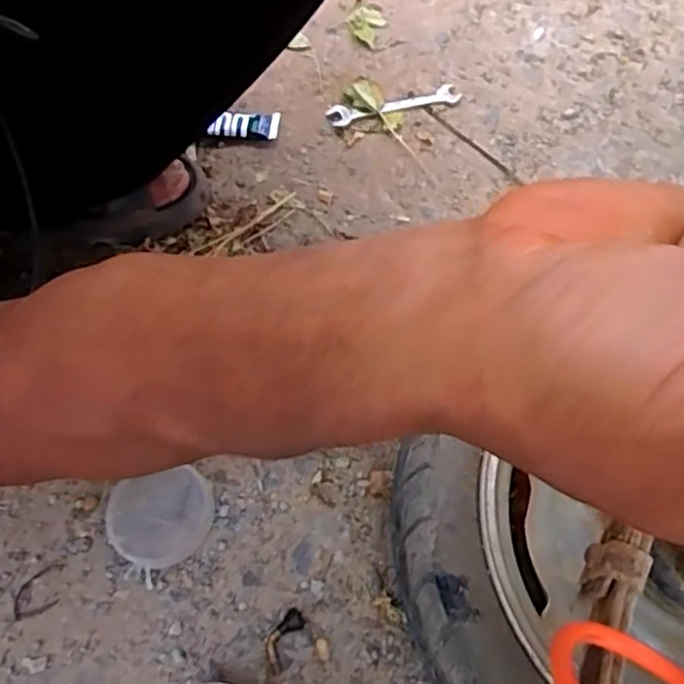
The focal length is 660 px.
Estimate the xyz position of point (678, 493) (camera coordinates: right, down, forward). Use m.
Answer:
(0.061, 0.027, 0.118)

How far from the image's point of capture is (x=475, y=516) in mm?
432

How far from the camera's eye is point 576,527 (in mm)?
474

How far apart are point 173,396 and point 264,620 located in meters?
0.329

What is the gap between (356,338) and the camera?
0.156 meters

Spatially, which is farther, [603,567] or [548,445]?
[603,567]

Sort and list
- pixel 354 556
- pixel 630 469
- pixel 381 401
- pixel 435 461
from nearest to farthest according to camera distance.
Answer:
pixel 630 469 → pixel 381 401 → pixel 435 461 → pixel 354 556

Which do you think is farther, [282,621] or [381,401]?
[282,621]

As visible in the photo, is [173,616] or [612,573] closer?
[612,573]

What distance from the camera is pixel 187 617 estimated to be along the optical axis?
19.21 inches

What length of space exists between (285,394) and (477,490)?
30.1cm

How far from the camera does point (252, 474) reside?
53.4 cm

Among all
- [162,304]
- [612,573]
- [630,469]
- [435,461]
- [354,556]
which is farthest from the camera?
[354,556]

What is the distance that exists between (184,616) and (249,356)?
0.375m

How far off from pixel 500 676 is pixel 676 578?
0.399 feet

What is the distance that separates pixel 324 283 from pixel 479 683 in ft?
1.020

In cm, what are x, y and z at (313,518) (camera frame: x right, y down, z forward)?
(-2.2, 13.8, 51.4)

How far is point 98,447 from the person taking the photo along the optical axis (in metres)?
0.241

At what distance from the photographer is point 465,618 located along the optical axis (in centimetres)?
40.1

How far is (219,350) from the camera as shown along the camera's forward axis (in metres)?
0.196

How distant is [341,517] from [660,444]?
1.382 ft

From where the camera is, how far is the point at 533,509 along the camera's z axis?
1.540 ft

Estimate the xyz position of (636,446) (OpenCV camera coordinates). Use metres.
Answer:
(0.052, 0.018, 0.115)
